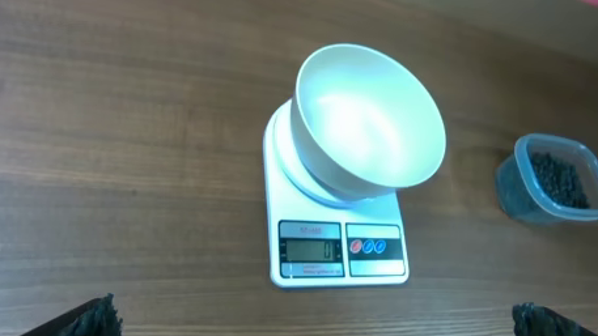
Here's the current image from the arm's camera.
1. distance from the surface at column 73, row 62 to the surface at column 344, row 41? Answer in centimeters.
About 34.3 centimeters
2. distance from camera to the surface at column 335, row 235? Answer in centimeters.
About 42.6 centimeters
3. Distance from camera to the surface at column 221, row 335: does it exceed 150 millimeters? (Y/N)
Y
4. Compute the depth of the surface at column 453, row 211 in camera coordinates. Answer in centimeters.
About 53.2 centimeters
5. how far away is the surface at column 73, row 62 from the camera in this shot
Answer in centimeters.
About 43.3 centimeters
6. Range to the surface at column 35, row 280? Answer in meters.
About 0.336 meters
